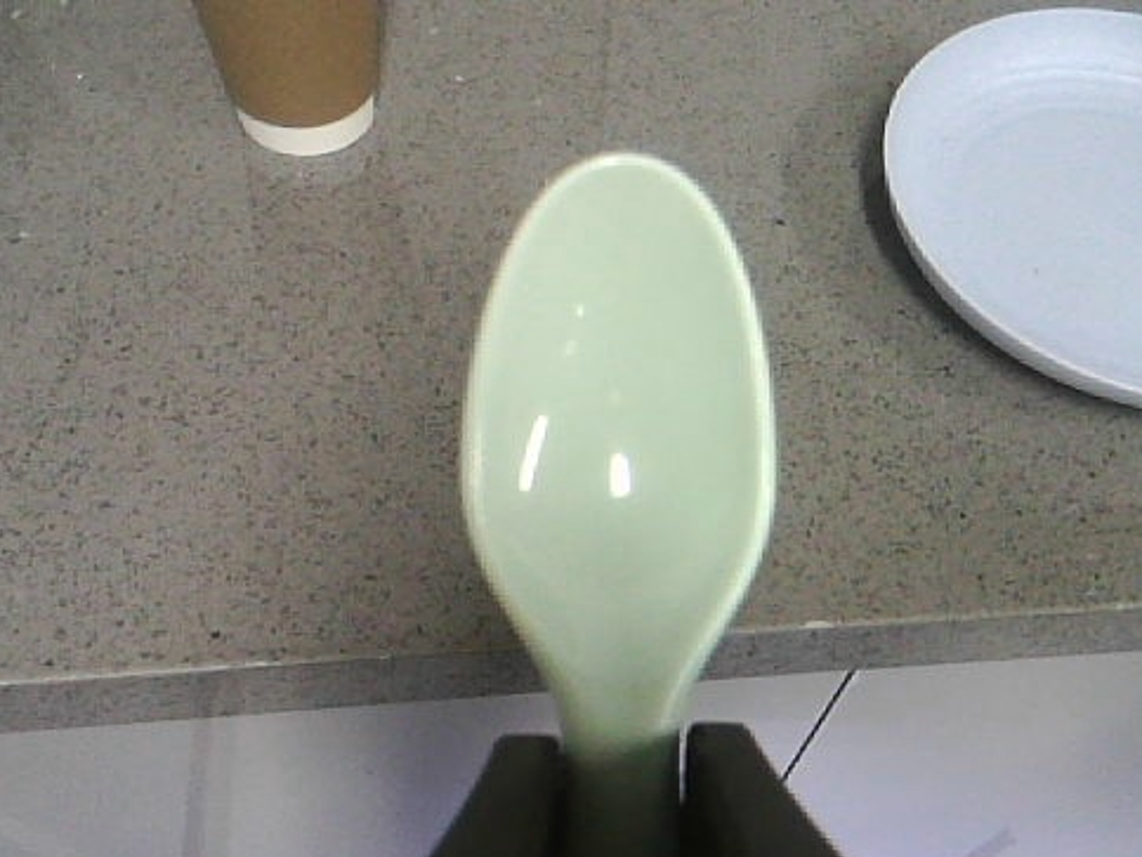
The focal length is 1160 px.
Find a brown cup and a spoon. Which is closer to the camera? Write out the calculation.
Brown cup: pixel (298, 60), depth ≈ 44.7 cm
Spoon: pixel (619, 411), depth ≈ 12.4 cm
Depths: 12.4 < 44.7
Closer to the camera: spoon
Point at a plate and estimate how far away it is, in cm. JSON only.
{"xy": [1131, 199], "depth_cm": 50.3}
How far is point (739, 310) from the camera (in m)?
0.121
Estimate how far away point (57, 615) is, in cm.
38.0
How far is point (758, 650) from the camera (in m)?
0.406
